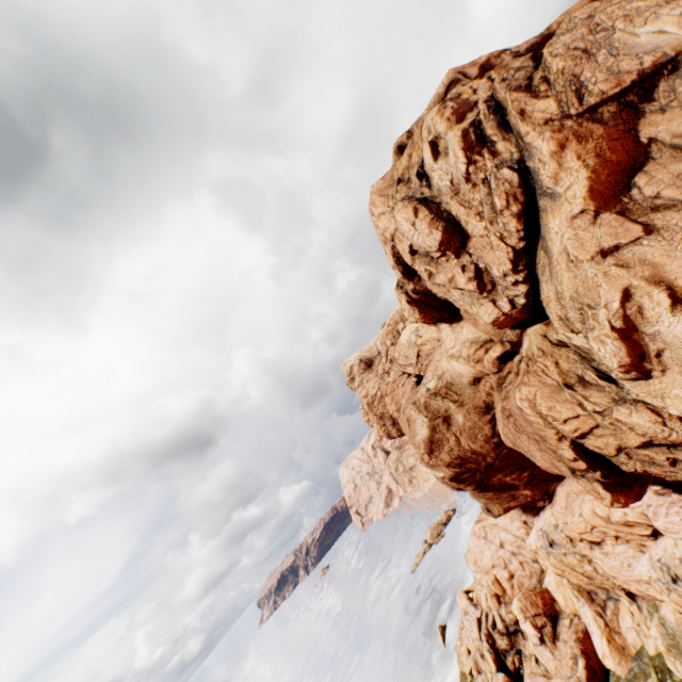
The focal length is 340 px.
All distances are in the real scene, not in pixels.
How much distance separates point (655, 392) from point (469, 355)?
11923mm

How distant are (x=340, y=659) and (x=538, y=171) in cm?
9878

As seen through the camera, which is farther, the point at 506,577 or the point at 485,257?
the point at 506,577

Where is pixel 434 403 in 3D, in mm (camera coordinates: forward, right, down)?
(27109, 7413, 4956)

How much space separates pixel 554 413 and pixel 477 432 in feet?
38.3

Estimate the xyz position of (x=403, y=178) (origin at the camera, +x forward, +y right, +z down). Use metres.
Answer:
(21.27, 3.89, -10.13)

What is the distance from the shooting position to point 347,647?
7638cm

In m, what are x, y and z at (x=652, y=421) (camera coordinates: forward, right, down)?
(12.59, 11.50, 2.97)

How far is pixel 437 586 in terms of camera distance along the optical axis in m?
62.4

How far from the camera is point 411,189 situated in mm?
19188

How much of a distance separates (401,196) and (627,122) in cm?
977

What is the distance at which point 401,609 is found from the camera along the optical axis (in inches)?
2680

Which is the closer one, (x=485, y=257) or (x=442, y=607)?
(x=485, y=257)

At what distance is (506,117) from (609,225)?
707 centimetres

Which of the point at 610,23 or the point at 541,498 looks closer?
the point at 610,23

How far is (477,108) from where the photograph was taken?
16.9 meters

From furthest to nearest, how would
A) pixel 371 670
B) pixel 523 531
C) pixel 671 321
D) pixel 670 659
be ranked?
pixel 371 670
pixel 523 531
pixel 670 659
pixel 671 321

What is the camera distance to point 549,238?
13969mm

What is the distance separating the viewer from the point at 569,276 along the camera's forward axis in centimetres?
1336

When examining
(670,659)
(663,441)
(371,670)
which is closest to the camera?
(663,441)

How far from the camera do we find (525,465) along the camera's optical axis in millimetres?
28484

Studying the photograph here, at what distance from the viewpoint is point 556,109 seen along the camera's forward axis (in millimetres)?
13812

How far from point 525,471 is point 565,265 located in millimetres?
21761
